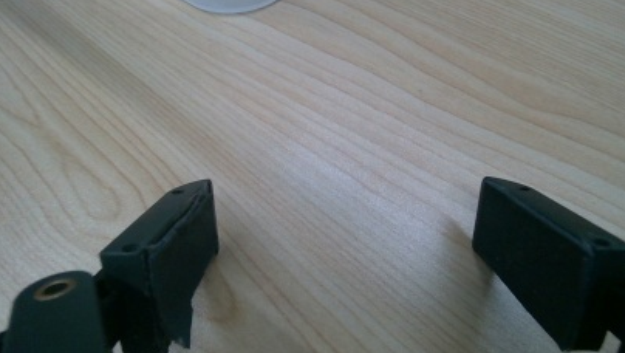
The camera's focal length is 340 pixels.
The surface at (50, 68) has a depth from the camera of 0.140 meters.
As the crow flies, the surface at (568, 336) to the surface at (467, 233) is 0.045 meters.
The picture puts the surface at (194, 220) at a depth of 0.074 meters.
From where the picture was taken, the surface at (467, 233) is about 0.104 meters away.
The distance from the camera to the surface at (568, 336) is 0.061 meters.
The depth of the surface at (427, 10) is 0.155 meters.
